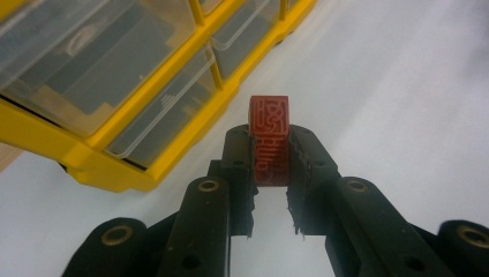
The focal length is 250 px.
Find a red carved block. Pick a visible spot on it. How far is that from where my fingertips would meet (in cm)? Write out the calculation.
Where the fingertips would meet: at (267, 153), depth: about 11.2 cm
Red carved block: at (269, 139), depth: about 10.6 cm
Ahead = object depth - fingertip depth = 10.6 - 11.2 = -0.6 cm
Right of the fingertips: about 0.0 cm
Down from the fingertips: about -0.6 cm
Straight-line distance = sqrt(ahead^2 + right^2 + down^2) = sqrt((-0.6)^2 + 0.0^2 + (-0.6)^2) = 0.8 cm
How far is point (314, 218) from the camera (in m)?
0.08
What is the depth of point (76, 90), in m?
0.14
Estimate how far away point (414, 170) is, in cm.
26.0
